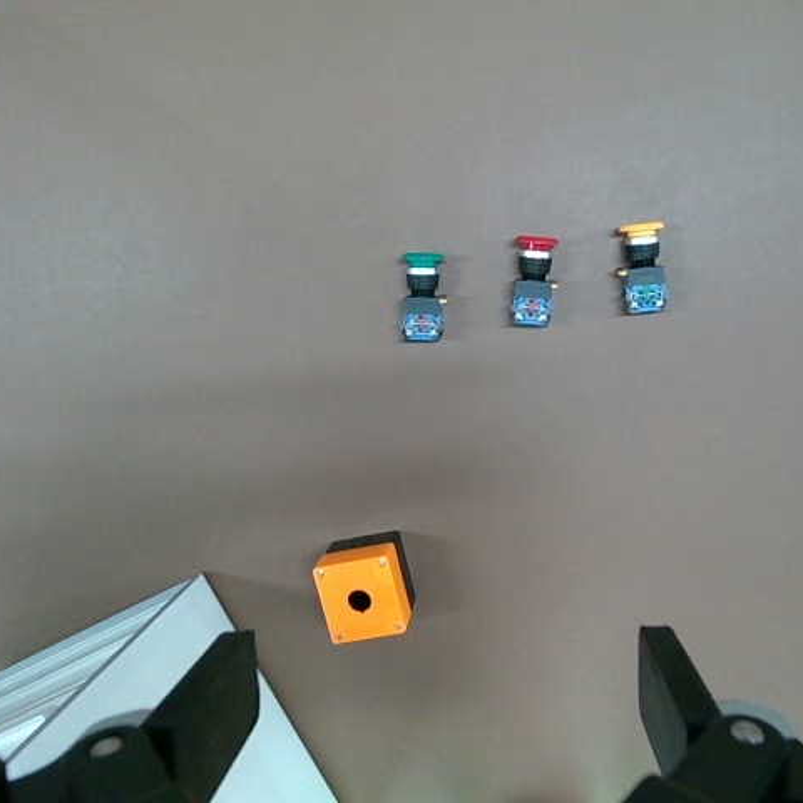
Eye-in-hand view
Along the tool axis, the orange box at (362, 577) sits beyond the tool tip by 41 centimetres.
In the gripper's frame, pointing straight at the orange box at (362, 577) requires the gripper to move down.
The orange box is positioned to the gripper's left.
